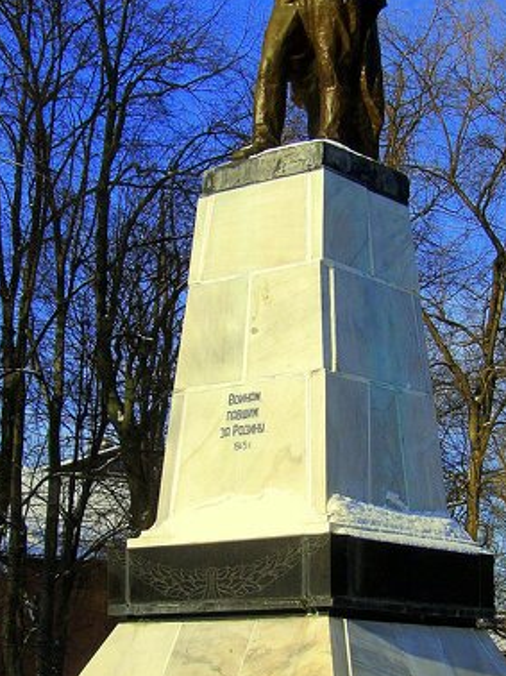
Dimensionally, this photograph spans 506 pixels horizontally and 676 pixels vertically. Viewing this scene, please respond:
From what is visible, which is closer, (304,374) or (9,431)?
(304,374)

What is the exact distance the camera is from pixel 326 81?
1022 centimetres

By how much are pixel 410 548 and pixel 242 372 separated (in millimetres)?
1541

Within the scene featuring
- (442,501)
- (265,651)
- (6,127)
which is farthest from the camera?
(6,127)

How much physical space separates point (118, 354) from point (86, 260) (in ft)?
5.13

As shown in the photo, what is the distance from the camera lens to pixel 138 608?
8898 millimetres

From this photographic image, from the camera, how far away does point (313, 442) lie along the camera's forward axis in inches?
343

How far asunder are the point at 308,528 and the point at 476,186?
14404 mm

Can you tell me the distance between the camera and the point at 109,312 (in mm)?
22356

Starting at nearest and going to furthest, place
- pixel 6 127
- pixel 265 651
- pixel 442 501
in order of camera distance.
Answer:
pixel 265 651 < pixel 442 501 < pixel 6 127

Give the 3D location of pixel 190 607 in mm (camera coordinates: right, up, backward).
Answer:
(-363, -1564, -8607)

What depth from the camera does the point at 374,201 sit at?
9861 mm

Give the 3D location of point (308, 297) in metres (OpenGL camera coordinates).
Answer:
(0.34, 0.25, -9.08)

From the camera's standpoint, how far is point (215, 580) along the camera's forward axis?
8529 mm

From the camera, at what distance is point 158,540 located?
8.95m

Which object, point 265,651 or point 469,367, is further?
point 469,367

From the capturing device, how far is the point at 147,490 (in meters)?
21.5

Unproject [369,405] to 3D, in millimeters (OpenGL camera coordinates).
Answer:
(717, -413, -9130)

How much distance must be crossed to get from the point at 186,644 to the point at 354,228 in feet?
9.48

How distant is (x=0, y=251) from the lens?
22.9 metres

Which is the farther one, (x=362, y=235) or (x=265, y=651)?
(x=362, y=235)

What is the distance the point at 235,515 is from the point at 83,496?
15.0 meters

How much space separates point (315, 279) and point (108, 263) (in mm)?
14045
